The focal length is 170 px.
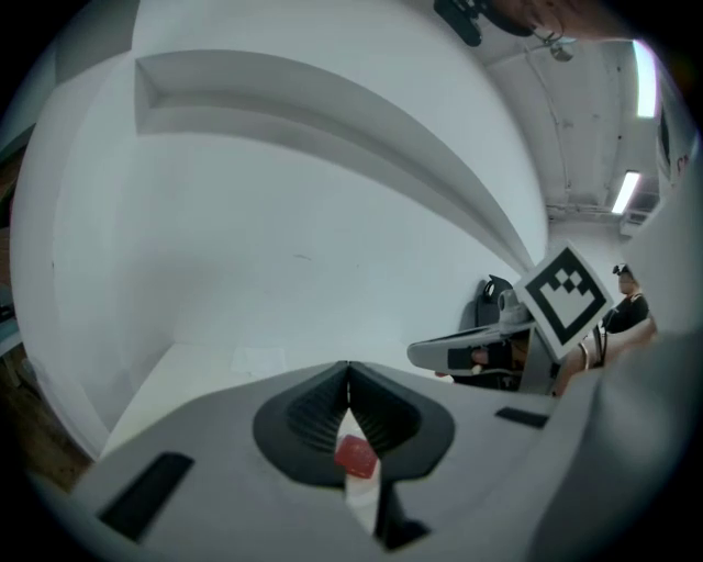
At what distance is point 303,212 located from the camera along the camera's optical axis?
0.402 m

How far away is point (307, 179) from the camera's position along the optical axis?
1.270 feet

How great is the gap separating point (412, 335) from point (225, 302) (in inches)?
27.16

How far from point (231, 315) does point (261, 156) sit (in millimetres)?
411

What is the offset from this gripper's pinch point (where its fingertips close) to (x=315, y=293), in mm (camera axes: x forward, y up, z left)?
(349, 18, 109)

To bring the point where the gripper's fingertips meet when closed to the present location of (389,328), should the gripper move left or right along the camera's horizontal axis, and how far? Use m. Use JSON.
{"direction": "right", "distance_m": 0.136}

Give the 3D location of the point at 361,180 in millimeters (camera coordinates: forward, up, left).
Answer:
(452, 303, -31)

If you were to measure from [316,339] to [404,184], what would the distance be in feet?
1.960

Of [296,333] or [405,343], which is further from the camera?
[405,343]

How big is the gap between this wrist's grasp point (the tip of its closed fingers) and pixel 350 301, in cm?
40.3

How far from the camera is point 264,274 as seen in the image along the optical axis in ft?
1.278

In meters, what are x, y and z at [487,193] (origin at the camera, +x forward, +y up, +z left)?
(0.554, 0.383, -0.592)

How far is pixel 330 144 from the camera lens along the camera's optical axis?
0.389 metres

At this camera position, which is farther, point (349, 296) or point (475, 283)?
point (475, 283)

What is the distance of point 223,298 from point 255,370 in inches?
7.65

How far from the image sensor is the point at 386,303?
0.577 meters

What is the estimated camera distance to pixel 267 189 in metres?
0.351

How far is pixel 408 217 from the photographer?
551 mm

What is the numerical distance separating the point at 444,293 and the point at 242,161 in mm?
898

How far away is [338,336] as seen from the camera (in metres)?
0.517

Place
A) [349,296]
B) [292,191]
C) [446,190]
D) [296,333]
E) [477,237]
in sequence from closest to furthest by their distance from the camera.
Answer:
[292,191]
[296,333]
[349,296]
[446,190]
[477,237]

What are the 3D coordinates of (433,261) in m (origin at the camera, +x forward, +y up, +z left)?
(0.651, 0.081, -0.343)

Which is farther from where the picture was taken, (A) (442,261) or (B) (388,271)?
(A) (442,261)

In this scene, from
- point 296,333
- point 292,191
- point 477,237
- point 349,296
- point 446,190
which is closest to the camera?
point 292,191

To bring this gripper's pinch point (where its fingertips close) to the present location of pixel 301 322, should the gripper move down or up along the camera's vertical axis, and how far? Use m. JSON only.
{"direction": "down", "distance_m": 0.064}

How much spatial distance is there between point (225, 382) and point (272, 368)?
11.6cm

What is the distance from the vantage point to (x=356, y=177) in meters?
0.443
